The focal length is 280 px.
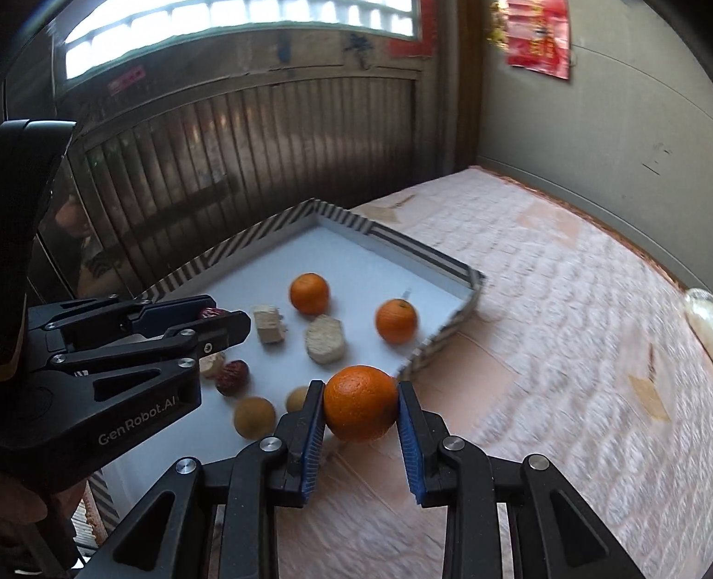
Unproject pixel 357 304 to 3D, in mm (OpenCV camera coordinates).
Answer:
(1, 13, 243)

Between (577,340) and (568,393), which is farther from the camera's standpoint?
(577,340)

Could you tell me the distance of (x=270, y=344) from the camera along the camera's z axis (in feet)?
0.70

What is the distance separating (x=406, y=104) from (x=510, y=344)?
0.53 m

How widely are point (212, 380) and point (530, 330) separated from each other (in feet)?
0.88

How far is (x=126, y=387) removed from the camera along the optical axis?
0.215ft

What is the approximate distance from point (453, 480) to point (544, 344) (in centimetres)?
19.6

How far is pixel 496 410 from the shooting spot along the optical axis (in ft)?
0.54

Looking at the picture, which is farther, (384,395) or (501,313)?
(501,313)

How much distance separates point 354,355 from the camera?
0.20m

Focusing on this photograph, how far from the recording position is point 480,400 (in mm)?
171

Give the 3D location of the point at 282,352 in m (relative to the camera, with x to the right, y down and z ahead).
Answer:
(-0.057, 0.047, 0.208)

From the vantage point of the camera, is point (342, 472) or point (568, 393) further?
point (568, 393)

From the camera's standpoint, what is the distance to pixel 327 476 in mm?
139

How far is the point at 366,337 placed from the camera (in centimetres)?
21.6

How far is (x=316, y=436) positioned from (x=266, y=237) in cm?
26.2

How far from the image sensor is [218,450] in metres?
0.15
